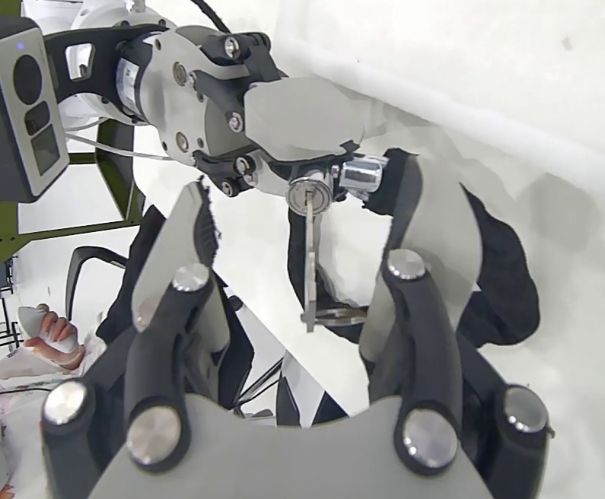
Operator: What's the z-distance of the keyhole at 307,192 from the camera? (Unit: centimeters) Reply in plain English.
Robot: The keyhole at 307,192 lies at roughly 14 cm from the camera.
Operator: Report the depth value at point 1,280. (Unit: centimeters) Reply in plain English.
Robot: The camera is separated from point 1,280 by 539 cm.
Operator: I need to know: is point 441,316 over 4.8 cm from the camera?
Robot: Yes.
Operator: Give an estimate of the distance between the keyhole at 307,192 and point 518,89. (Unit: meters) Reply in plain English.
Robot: The direct distance between the keyhole at 307,192 and point 518,89 works out to 0.12 m.
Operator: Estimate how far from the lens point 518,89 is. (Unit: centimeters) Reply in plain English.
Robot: The camera is separated from point 518,89 by 16 cm.
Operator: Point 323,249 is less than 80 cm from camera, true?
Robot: Yes.
